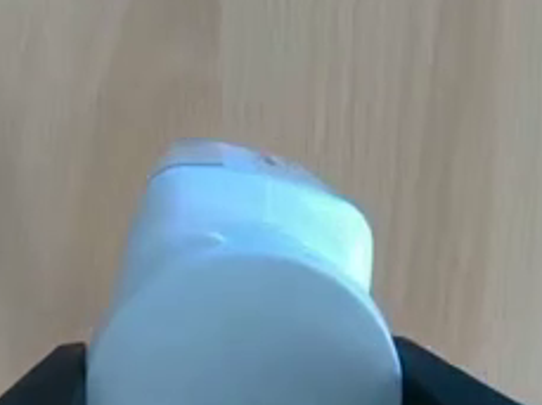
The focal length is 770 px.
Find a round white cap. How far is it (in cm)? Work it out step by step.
Position in the image: (244, 361)
Edges: (88, 396), (401, 396)
Size in pixels = 401 − 88 = 313 px
True size ≈ 3.7 cm
Depth = focal length × true size / size in pixels = 770 × 3.7 / 313 = 9.1 cm
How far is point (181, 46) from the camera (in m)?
0.215
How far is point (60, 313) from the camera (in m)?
0.211
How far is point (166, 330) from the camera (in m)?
0.090
